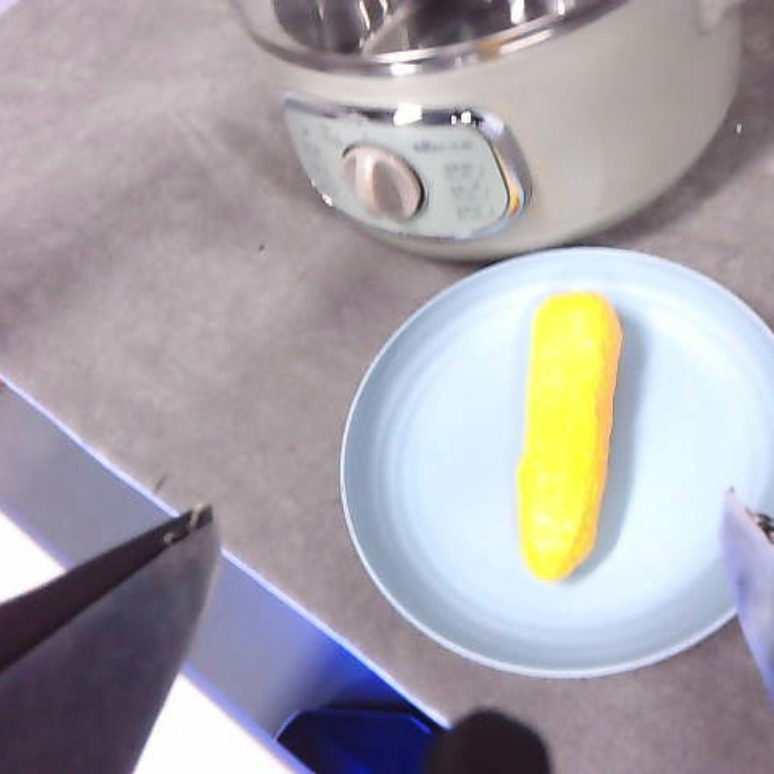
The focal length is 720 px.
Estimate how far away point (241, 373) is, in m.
0.404
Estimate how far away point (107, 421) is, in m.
0.409
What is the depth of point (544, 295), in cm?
36.6
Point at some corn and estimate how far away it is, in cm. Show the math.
Position in the image: (574, 426)
Opposite edges: (549, 583), (582, 291)
Size in pixels = √((582 − 549)² + (583 − 291)²) = 294 px
Physical size ≈ 13.0 cm
Depth = focal length × physical size / size in pixels = 720 × 13.0 / 294 = 31.8 cm
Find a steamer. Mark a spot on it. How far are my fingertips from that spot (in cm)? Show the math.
Where the fingertips would meet: at (475, 524), depth ≈ 13.4 cm
Steamer: at (624, 113), depth ≈ 31.4 cm
Forward = object depth − fingertip depth = 31.4 − 13.4 = 18.0 cm
Right of the fingertips ≈ 6.4 cm
Down from the fingertips ≈ -14.3 cm
Straight-line distance = √(forward² + right² + down²) = √(18.0² + 6.4² + (-14.3)²) = 23.9 cm
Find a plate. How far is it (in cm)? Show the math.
Position in the image: (705, 420)
Opposite edges: (437, 641), (711, 280)
Size in pixels = √((711 − 437)² + (641 − 280)²) = 453 px
Physical size ≈ 19.8 cm
Depth = focal length × physical size / size in pixels = 720 × 19.8 / 453 = 31.5 cm
